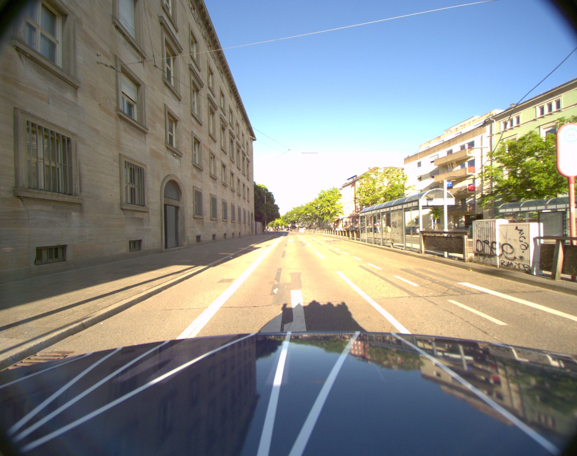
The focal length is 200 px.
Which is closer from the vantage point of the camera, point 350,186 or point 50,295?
point 50,295

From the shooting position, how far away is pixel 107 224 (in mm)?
8271

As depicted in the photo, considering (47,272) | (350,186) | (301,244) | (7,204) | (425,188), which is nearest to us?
(7,204)

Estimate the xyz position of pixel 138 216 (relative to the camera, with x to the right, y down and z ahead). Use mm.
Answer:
(-7409, -663, 9912)

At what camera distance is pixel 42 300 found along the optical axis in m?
4.63

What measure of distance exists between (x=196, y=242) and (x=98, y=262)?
8244mm

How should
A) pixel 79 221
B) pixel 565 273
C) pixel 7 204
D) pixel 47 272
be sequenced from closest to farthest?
pixel 565 273 → pixel 7 204 → pixel 47 272 → pixel 79 221

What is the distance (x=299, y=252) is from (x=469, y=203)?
31.1 metres

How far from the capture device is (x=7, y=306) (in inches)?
167

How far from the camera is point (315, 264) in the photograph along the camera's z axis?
8966 mm

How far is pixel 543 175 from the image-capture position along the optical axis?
18.4 meters

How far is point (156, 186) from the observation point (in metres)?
11.3

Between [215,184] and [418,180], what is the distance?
38.9 metres

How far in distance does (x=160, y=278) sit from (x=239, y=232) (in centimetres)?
2278

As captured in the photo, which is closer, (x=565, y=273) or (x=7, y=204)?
(x=565, y=273)

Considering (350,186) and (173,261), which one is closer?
(173,261)

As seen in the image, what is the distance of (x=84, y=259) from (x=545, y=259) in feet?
45.6

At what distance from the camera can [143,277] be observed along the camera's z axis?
22.1 ft

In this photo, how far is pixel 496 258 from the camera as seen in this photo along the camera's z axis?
237 inches

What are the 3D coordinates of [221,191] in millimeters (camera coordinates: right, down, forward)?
(-7360, -4194, 21816)

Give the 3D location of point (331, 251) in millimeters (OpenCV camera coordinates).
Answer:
(2766, 1399, 13336)

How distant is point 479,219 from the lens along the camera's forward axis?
3531 centimetres

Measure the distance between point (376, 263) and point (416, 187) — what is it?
3966 cm
